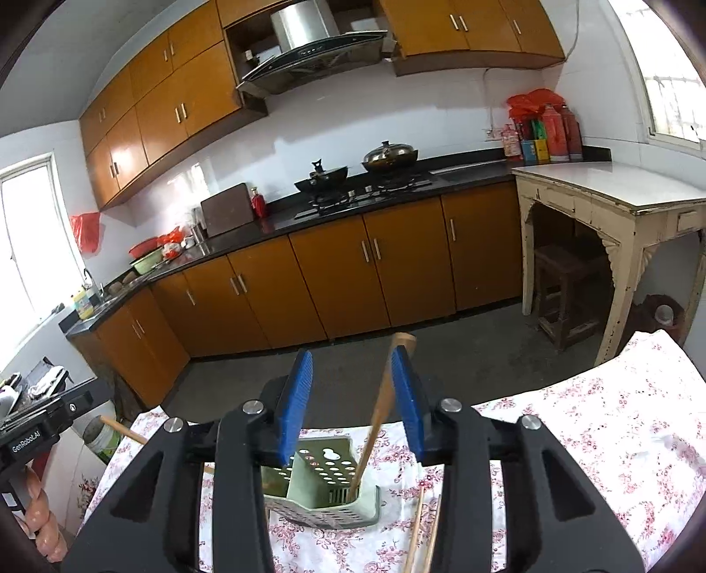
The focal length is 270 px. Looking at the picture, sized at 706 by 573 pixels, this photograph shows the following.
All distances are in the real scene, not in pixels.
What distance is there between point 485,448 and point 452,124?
1.883 meters

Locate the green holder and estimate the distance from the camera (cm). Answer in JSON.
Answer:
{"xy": [329, 493], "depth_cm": 27.2}

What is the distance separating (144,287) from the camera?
147.5 centimetres

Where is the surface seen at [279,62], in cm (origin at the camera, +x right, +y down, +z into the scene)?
(-37.5, -114.0, 100.0)

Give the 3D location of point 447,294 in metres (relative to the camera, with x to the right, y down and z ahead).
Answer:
(0.510, 0.042, 1.411)

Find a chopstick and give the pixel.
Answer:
(380, 411)

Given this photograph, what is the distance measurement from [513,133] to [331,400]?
1927 mm

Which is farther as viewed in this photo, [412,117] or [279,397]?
[412,117]

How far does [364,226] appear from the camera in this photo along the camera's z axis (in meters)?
1.260

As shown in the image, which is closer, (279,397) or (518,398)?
(279,397)

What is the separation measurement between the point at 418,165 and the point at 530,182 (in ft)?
2.743

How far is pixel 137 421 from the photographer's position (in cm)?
46.2

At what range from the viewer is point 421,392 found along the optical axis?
0.084 meters

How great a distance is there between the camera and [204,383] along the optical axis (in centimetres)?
156.7

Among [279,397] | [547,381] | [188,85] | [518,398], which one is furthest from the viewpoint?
[188,85]

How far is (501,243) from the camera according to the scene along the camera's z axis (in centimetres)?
123.9

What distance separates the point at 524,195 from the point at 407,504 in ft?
4.063

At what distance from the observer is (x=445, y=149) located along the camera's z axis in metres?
1.541

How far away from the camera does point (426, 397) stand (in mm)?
82
